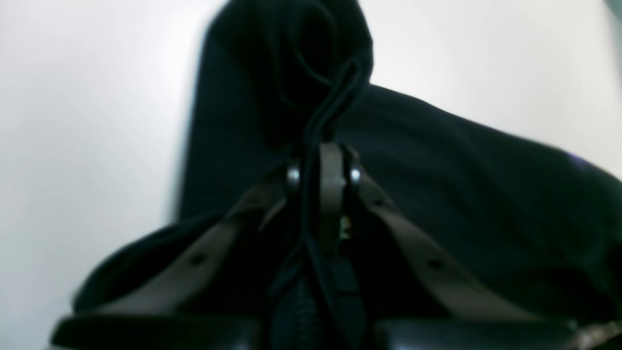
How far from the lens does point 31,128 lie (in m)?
0.13

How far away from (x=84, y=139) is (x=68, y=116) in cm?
1.4

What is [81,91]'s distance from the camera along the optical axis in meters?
0.14

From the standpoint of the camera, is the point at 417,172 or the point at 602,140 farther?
the point at 602,140

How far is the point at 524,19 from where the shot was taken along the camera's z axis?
294mm

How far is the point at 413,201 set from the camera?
19.5 centimetres

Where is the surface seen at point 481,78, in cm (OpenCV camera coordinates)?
(16.1, -9.7, 25.6)

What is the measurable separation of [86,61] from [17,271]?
0.11 m

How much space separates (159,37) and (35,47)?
60 mm

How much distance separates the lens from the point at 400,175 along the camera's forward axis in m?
0.19

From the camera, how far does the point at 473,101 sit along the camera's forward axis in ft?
0.81

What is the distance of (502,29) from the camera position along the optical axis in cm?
27.7

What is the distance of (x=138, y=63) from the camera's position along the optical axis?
15.2cm

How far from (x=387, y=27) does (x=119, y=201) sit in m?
0.23

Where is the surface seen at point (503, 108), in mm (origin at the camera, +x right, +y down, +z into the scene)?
(186, -70, 262)

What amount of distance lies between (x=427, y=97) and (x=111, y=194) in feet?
0.77

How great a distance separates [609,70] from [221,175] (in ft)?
1.68

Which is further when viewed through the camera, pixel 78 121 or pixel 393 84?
pixel 393 84

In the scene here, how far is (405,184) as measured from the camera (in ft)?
0.63

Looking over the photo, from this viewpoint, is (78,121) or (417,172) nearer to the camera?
(78,121)

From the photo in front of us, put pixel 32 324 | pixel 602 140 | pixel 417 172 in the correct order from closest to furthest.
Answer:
1. pixel 32 324
2. pixel 417 172
3. pixel 602 140

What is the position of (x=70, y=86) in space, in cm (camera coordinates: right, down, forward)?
(-13.2, -4.9, 13.9)

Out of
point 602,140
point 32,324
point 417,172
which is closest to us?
point 32,324
